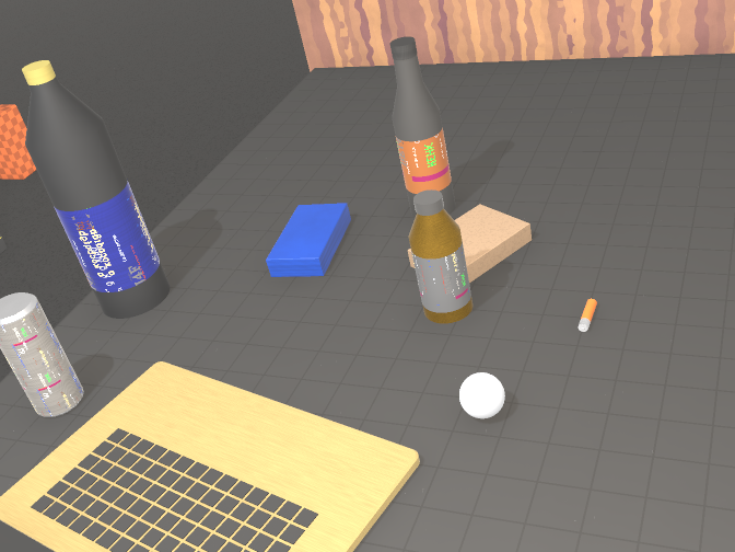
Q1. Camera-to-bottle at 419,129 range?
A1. About 1073 mm.

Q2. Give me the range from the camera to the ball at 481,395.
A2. About 805 mm.

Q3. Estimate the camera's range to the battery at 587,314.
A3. About 908 mm.

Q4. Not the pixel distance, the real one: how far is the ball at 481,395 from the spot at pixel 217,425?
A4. About 268 mm.

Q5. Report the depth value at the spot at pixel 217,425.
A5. About 883 mm.

